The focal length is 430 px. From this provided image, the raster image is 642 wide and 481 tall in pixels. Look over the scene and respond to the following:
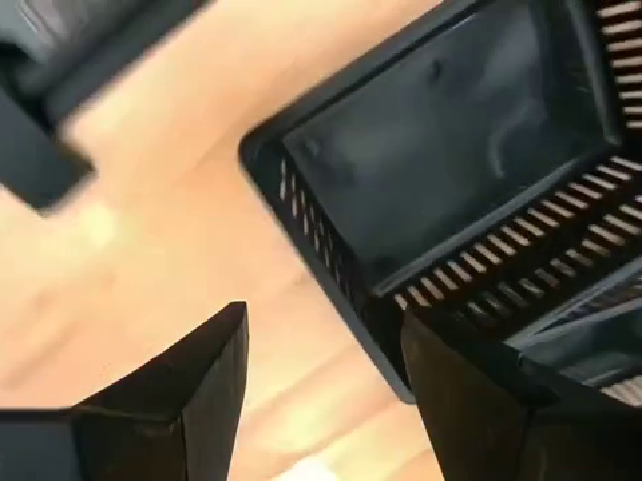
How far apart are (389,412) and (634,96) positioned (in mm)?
176

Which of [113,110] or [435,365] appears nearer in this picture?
[435,365]

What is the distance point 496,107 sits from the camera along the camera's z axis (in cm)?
17.2

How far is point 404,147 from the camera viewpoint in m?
0.17

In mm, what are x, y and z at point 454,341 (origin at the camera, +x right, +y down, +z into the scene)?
(25, 19, 84)

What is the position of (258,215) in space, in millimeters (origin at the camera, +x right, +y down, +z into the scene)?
(-24, -10, 166)

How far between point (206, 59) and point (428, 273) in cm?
11.9

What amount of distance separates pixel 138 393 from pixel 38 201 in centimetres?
10.8

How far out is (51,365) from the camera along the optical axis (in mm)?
170

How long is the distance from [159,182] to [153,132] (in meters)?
0.02

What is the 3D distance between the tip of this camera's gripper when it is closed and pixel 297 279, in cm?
7.3

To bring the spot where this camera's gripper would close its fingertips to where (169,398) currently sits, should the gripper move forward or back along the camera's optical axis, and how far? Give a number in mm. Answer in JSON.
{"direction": "back", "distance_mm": 51}

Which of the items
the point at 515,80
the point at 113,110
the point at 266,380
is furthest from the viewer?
the point at 266,380

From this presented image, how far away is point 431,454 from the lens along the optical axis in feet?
0.82

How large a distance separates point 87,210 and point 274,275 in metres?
0.07

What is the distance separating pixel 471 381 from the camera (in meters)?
0.07

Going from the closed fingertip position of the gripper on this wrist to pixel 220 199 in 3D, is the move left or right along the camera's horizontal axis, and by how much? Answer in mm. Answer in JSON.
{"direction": "left", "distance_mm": 41}

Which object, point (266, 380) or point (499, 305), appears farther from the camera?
point (266, 380)

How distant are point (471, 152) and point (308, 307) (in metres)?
0.09

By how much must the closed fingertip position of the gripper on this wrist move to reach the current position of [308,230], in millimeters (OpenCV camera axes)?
(-7, -22, 40)

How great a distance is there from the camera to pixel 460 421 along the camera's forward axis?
79mm

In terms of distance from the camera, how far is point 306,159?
0.16 m

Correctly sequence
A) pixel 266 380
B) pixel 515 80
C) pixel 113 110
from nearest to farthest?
pixel 113 110 < pixel 515 80 < pixel 266 380

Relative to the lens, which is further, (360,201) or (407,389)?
(360,201)

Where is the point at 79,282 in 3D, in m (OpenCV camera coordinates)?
(-0.092, 0.016, 0.159)

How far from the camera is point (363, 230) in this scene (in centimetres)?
17.7

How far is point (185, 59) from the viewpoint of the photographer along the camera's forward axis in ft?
0.46
